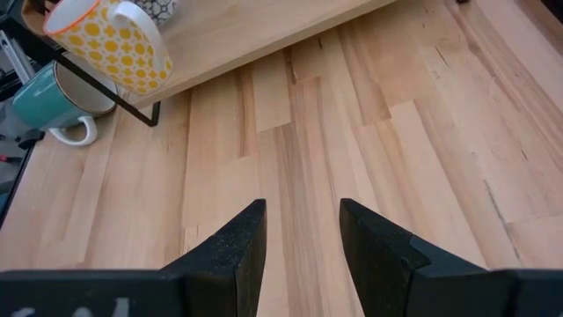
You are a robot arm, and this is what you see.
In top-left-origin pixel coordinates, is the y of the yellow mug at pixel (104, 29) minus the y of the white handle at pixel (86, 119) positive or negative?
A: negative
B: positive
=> A
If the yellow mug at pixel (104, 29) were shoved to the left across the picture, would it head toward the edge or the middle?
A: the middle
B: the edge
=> B
